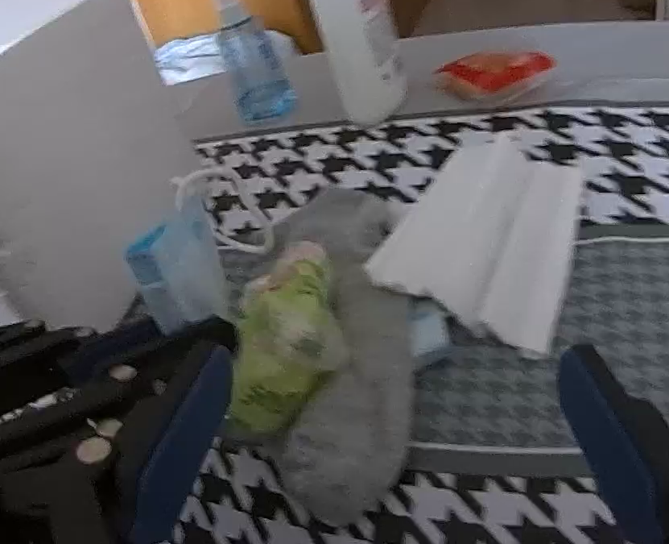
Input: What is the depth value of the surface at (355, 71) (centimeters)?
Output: 30.8 centimeters.
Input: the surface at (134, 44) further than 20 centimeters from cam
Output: Yes.
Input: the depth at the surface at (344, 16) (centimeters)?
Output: 28.1 centimeters.
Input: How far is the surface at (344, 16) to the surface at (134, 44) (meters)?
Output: 0.134 meters.
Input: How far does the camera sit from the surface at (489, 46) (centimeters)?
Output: 38.1 centimeters.
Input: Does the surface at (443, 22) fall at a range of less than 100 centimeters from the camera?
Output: No.
